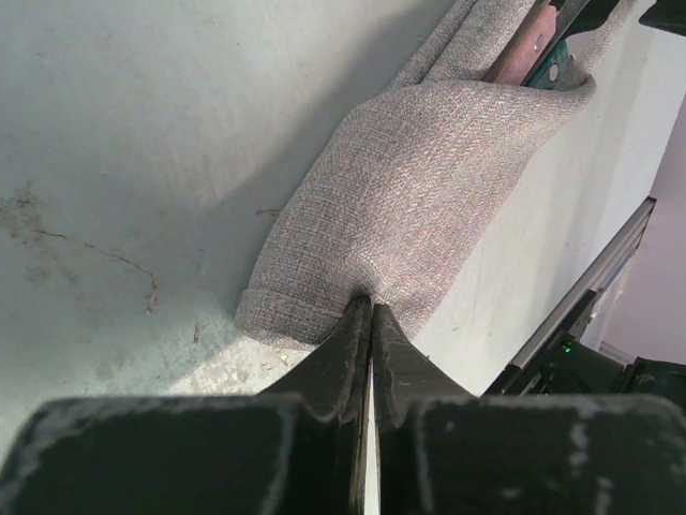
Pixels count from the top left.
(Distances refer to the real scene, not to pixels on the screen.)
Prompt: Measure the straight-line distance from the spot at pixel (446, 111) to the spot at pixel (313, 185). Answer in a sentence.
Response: The 3D distance between the spot at pixel (446, 111) and the spot at pixel (313, 185) comes to 43 mm.

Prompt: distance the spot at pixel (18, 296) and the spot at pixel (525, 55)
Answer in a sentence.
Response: Going straight from the spot at pixel (18, 296) to the spot at pixel (525, 55) covers 158 mm.

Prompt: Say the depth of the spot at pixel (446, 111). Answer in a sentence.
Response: The depth at the spot at pixel (446, 111) is 129 mm.

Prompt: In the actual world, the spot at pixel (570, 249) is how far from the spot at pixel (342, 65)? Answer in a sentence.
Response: Going straight from the spot at pixel (570, 249) to the spot at pixel (342, 65) covers 321 mm.

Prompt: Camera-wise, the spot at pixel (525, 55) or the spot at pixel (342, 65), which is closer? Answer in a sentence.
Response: Of the spot at pixel (525, 55) and the spot at pixel (342, 65), the one in front from the camera's view is the spot at pixel (342, 65).

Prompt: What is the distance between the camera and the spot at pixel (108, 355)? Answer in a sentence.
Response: The distance between the lens and the spot at pixel (108, 355) is 110 mm.

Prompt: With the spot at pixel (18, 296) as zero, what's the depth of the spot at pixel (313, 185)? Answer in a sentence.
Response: Relative to the camera, the spot at pixel (313, 185) is deeper than the spot at pixel (18, 296) by 35 mm.

